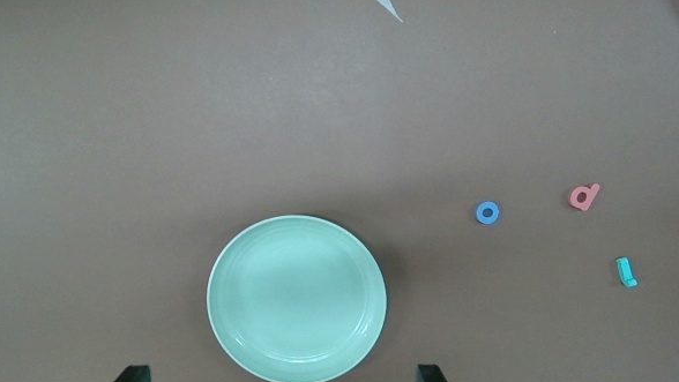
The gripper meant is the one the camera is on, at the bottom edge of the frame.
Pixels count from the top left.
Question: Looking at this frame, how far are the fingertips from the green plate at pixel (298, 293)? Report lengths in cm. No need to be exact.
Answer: ~35 centimeters

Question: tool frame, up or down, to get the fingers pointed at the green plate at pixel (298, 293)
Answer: down

